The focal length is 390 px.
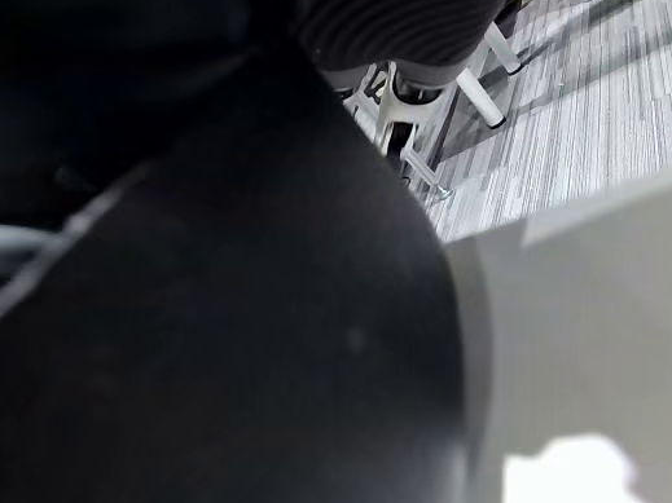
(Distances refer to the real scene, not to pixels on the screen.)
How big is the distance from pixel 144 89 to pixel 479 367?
0.087m

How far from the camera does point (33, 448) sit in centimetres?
3.4

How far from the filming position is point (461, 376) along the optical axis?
3.40 inches

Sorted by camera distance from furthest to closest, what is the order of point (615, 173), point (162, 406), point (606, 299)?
1. point (615, 173)
2. point (606, 299)
3. point (162, 406)

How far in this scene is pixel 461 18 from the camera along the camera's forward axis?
6.9 cm

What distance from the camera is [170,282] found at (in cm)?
5.0

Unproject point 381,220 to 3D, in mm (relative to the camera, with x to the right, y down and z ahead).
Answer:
(9, -6, 78)

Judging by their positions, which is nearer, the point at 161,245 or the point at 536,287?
the point at 161,245

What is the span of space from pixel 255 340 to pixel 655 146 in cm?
108.2

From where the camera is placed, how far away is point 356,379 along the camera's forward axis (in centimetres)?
6.4

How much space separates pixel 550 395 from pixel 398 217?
1.80 inches

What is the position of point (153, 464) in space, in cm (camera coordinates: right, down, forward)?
(-1.9, 2.2, 3.8)

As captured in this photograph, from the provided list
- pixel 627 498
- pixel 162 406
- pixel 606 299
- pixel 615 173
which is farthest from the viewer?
pixel 615 173

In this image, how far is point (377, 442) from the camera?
0.214 feet

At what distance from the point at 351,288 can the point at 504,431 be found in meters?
0.044

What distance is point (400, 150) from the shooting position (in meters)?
0.134

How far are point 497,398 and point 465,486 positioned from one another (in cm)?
1.9

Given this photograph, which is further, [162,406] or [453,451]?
[453,451]

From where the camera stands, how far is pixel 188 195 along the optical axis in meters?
0.053

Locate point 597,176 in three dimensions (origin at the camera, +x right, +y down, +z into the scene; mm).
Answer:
(577, -167, 927)

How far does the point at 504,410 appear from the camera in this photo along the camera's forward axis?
0.084 meters

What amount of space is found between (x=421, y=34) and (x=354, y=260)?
0.137 ft

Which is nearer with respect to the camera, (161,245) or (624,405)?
(161,245)
